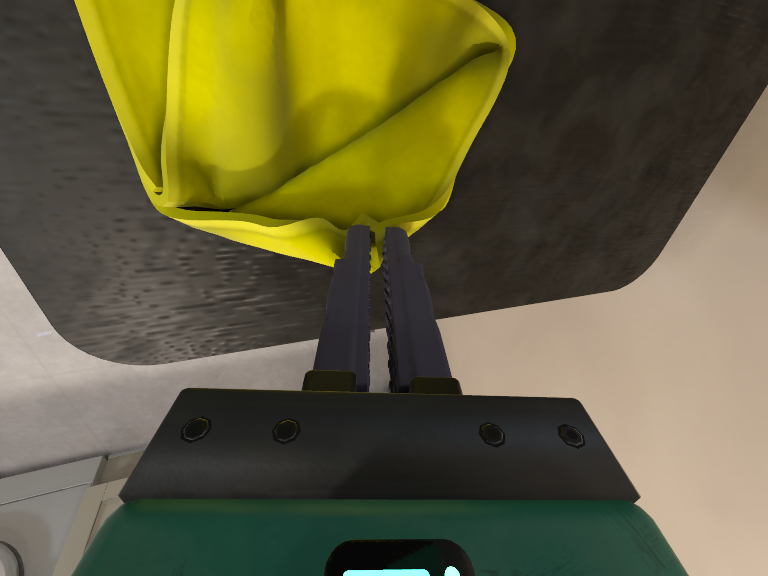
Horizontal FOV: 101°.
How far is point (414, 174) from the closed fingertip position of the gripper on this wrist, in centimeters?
5.4

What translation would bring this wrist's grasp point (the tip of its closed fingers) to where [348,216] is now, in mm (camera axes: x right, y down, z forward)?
(-17, -18, 23)

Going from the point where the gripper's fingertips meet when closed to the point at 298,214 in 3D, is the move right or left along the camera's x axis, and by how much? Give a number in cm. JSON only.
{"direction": "left", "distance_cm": 4.5}

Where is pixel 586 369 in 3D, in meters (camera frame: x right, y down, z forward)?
(0.359, 0.145, 0.562)

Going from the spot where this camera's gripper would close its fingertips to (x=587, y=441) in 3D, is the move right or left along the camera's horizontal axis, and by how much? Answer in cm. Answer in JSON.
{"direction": "right", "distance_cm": 4.1}

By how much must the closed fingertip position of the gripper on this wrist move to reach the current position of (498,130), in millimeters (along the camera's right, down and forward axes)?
(89, -92, 68)

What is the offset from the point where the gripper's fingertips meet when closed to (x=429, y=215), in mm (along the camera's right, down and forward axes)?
(29, -15, 9)

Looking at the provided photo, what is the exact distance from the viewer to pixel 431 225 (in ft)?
0.860

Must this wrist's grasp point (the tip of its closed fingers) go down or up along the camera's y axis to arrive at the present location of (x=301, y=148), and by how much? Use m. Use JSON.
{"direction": "up", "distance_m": 0.055}

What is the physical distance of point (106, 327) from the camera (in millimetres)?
222

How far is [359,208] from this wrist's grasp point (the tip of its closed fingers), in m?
0.034

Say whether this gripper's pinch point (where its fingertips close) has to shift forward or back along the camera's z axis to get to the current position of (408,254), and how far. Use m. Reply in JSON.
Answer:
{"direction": "back", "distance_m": 0.028}

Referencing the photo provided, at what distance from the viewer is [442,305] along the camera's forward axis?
0.320 meters

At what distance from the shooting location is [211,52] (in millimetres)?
130

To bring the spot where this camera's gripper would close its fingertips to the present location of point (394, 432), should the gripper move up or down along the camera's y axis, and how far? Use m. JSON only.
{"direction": "down", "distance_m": 0.051}

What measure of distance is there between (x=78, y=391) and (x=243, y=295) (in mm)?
1248

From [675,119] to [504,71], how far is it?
8.72 inches

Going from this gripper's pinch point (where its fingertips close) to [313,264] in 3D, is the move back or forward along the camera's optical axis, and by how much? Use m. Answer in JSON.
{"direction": "forward", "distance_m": 0.081}

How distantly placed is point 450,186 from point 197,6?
138 millimetres

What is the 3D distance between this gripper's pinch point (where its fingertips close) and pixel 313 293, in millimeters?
114
